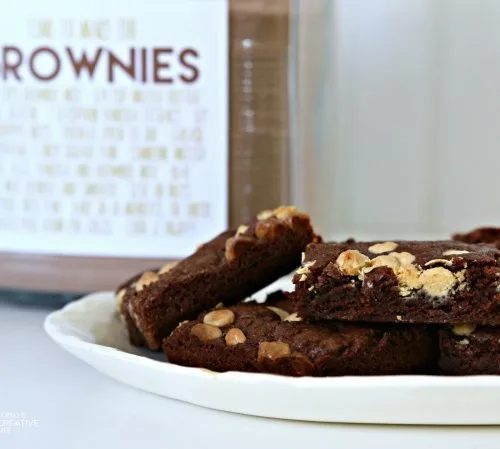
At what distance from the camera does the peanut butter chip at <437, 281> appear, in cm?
About 26cm from the camera.

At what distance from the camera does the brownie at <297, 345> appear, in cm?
About 26cm from the camera.

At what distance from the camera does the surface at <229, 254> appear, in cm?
About 30cm from the camera.

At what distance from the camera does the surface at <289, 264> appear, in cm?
About 31cm from the camera.

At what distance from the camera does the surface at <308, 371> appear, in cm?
About 26cm from the camera.

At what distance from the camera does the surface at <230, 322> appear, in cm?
About 28cm from the camera.

